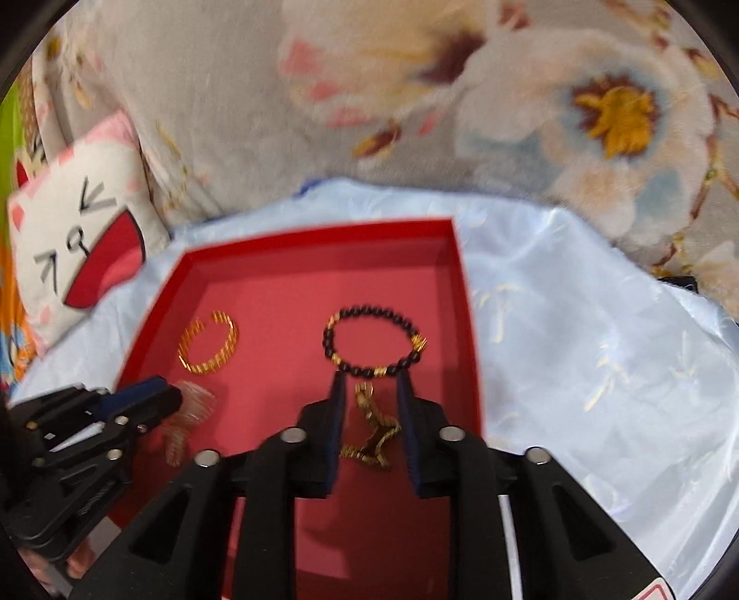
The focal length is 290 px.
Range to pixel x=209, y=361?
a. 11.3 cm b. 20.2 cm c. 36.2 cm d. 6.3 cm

b

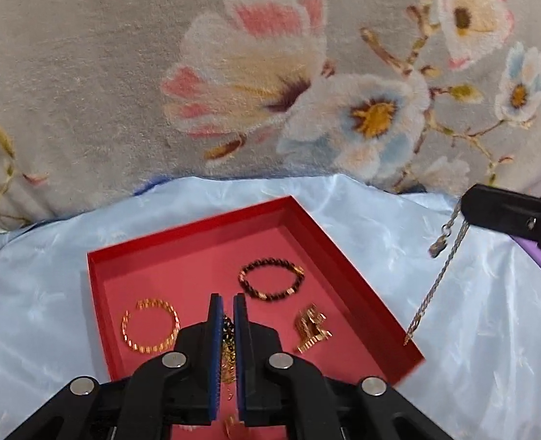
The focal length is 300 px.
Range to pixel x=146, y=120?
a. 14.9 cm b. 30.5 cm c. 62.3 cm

b

